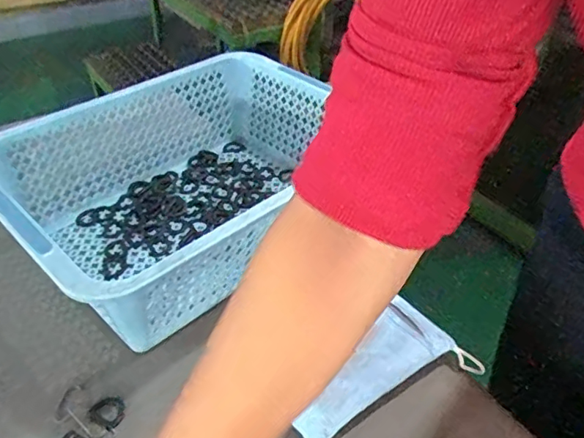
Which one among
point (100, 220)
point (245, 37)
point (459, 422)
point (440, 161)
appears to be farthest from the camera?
point (245, 37)

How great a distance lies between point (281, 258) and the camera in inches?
11.10

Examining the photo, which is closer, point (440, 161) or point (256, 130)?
point (440, 161)

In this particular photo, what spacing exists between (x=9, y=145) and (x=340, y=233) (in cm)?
44.3

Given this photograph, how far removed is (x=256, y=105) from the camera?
763mm

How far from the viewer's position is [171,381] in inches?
18.51

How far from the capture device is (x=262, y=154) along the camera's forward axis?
75.6 cm

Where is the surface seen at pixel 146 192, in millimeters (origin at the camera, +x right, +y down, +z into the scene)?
(-185, -33, 684)

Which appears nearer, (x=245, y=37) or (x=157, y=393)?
(x=157, y=393)

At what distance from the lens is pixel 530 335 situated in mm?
556

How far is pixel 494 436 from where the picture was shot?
0.438m

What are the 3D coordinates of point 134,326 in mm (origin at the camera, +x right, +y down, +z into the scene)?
(-130, 88, 445)

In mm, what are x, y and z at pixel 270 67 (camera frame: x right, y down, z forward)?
(-29, -208, 740)

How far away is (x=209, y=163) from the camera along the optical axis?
2.457ft

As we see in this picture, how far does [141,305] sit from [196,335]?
8.9 centimetres

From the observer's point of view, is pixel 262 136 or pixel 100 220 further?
pixel 262 136

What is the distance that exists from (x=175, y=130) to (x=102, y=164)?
0.111 meters

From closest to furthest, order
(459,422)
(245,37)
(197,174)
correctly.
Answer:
(459,422) < (197,174) < (245,37)

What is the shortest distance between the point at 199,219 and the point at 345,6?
1.175 meters

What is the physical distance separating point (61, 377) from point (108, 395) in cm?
5.2

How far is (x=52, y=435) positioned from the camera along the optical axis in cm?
43.5

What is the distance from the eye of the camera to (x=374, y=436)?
1.428ft

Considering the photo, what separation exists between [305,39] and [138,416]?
130.4 cm
